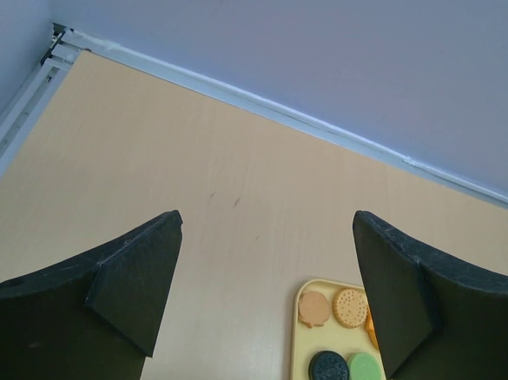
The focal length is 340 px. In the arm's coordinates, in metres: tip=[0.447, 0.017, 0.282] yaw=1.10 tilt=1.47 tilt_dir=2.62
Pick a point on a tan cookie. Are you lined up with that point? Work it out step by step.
Tan cookie: at (348, 304)
Spot straight below the gripper: (174, 320)
Error right in the picture ≈ 0.212 m
Error up in the picture ≈ 0.031 m
Picture right, in the arm's axes = (cos(yaw), sin(yaw)) = (cos(1.10), sin(1.10)) = (0.454, 0.891)
Picture up, in the arm's axes = (-sin(yaw), cos(yaw)) = (-0.891, 0.454)
Move = error right × picture right + error up × picture up = 0.212 × (0.454, 0.891) + 0.031 × (-0.891, 0.454) = (0.069, 0.203) m
Target = tip + move = (0.447, 0.017) + (0.069, 0.203) = (0.516, 0.220) m
Distance to move = √(0.069² + 0.203²) = 0.214 m
Lined up (within 0.02 m)? 0.214 ≥ 0.02, so no
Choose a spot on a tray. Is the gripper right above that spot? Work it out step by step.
Tray: at (334, 337)
Spot straight below the gripper: (174, 320)
Error right in the picture ≈ 0.194 m
Error up in the picture ≈ -0.008 m
Picture right, in the arm's axes = (cos(yaw), sin(yaw)) = (cos(1.10), sin(1.10)) = (0.454, 0.891)
Picture up, in the arm's axes = (-sin(yaw), cos(yaw)) = (-0.891, 0.454)
Move = error right × picture right + error up × picture up = 0.194 × (0.454, 0.891) + (-0.008) × (-0.891, 0.454) = (0.095, 0.169) m
Target = tip + move = (0.447, 0.017) + (0.095, 0.169) = (0.542, 0.186) m
Distance to move = √(0.095² + 0.169²) = 0.194 m
Lined up (within 0.02 m)? 0.194 ≥ 0.02, so no
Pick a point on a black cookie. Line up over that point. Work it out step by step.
Black cookie: at (328, 368)
Spot straight below the gripper: (174, 320)
Error right in the picture ≈ 0.176 m
Error up in the picture ≈ -0.042 m
Picture right, in the arm's axes = (cos(yaw), sin(yaw)) = (cos(1.10), sin(1.10)) = (0.454, 0.891)
Picture up, in the arm's axes = (-sin(yaw), cos(yaw)) = (-0.891, 0.454)
Move = error right × picture right + error up × picture up = 0.176 × (0.454, 0.891) + (-0.042) × (-0.891, 0.454) = (0.117, 0.138) m
Target = tip + move = (0.447, 0.017) + (0.117, 0.138) = (0.564, 0.155) m
Distance to move = √(0.117² + 0.138²) = 0.181 m
Lined up to begin with (within 0.02 m)? 0.181 ≥ 0.02, so no
